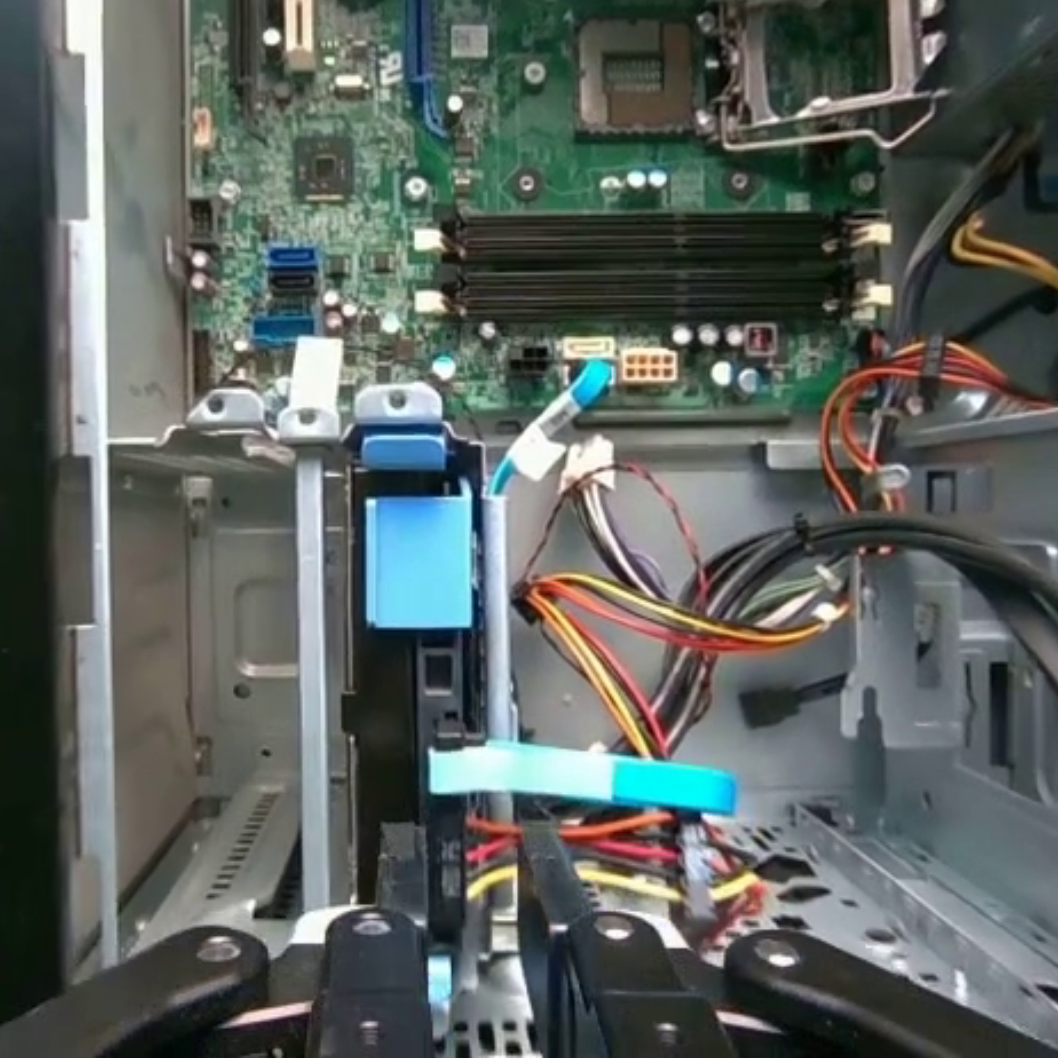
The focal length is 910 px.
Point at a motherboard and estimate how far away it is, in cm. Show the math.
Pixel: (463, 170)
Edge pixels: (191, 188), (878, 188)
Span in pixels = 878 − 191 = 687 px
Actual span ≈ 24.4 cm
Distance = focal length × actual span ÷ span in pixels = 910 × 24.4 ÷ 687 = 32.3 cm
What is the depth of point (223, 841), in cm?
27.1
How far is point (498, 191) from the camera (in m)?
0.321
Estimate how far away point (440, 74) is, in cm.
32.1
